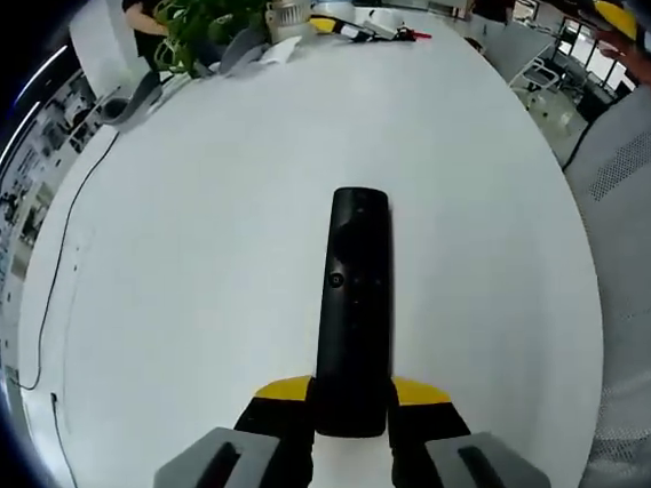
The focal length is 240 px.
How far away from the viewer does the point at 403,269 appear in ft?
0.459

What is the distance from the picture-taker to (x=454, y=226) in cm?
14.9

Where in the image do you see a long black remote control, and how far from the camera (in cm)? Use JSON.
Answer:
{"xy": [354, 296], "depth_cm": 11.9}

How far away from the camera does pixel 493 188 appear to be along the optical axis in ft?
0.530

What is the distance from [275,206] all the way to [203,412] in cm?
15.2

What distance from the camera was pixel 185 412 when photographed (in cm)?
11.2

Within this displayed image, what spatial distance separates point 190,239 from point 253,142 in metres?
0.111

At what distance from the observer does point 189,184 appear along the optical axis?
203 millimetres

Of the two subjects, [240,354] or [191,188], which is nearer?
[240,354]

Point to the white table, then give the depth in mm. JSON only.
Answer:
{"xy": [204, 226], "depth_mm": 175}

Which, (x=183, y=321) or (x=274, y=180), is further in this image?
(x=274, y=180)

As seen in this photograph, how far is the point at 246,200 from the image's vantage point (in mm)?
180

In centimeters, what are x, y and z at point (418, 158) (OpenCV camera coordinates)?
(7.6, -7.3, 18.3)

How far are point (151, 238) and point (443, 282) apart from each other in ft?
0.781

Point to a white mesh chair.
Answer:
(650, 262)

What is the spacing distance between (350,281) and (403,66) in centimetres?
36.0

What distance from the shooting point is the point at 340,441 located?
99 millimetres

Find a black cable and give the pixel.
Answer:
(56,273)

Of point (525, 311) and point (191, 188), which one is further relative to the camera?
point (191, 188)

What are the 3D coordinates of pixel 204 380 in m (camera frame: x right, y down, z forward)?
(-0.080, 0.084, 0.122)

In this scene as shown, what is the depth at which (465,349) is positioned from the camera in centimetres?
11.2
